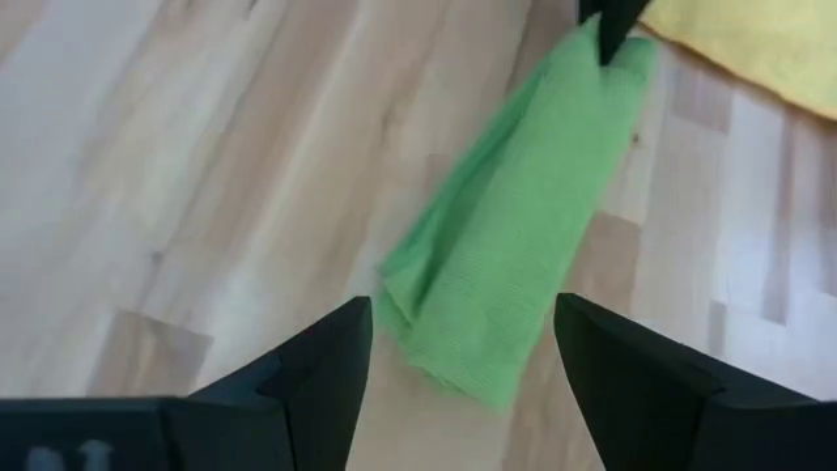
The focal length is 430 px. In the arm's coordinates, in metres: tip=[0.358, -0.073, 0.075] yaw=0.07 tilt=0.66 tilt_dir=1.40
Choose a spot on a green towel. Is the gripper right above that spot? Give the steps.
Green towel: at (475, 267)
Where the gripper would land: (418, 332)
Offset right in the picture ~ 0.023 m
Offset up in the picture ~ 0.026 m
Picture right, in the arm's axes = (cos(yaw), sin(yaw)) = (cos(0.07), sin(0.07)) = (0.998, 0.070)
Picture up, in the arm's axes = (-sin(yaw), cos(yaw)) = (-0.070, 0.998)
Move = offset right * picture right + offset up * picture up = 0.023 * (0.998, 0.070) + 0.026 * (-0.070, 0.998) = (0.021, 0.028) m
Goal = tip + move = (0.358, -0.073) + (0.021, 0.028) = (0.379, -0.045) m
Distance to move = sqrt(0.021**2 + 0.028**2) = 0.035 m
Lined up (within 0.02 m)? 0.035 >= 0.02, so no
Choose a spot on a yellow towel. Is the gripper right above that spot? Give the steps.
Yellow towel: at (768, 38)
Where the gripper would land: (418, 332)
Offset right in the picture ~ 0.221 m
Offset up in the picture ~ 0.181 m
Picture right, in the arm's axes = (cos(yaw), sin(yaw)) = (cos(0.07), sin(0.07)) = (0.998, 0.070)
Picture up, in the arm's axes = (-sin(yaw), cos(yaw)) = (-0.070, 0.998)
Move = offset right * picture right + offset up * picture up = 0.221 * (0.998, 0.070) + 0.181 * (-0.070, 0.998) = (0.208, 0.196) m
Goal = tip + move = (0.358, -0.073) + (0.208, 0.196) = (0.566, 0.123) m
Distance to move = sqrt(0.208**2 + 0.196**2) = 0.286 m
Lined up (within 0.02 m)? 0.286 >= 0.02, so no
